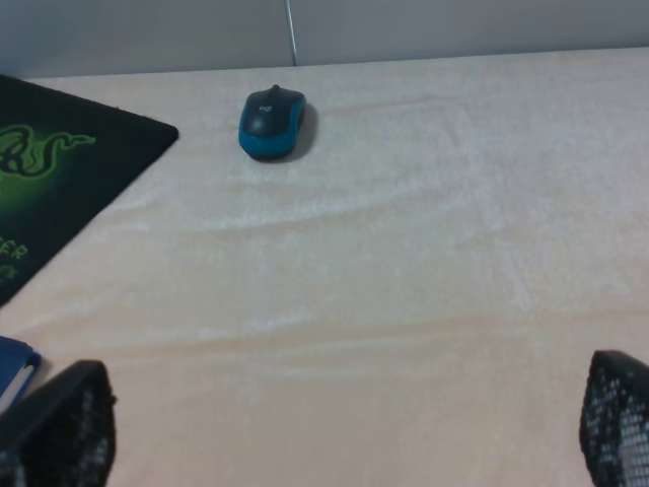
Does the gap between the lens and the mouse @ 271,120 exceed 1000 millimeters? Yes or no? no
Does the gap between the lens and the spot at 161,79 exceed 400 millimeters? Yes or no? yes
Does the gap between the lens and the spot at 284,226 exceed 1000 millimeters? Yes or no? no
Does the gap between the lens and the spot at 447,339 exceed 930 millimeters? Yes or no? no
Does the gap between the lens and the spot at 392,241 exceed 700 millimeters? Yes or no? no
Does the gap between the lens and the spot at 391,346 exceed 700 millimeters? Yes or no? no
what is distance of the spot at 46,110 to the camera 647 millimeters
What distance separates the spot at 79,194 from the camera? 550 millimeters
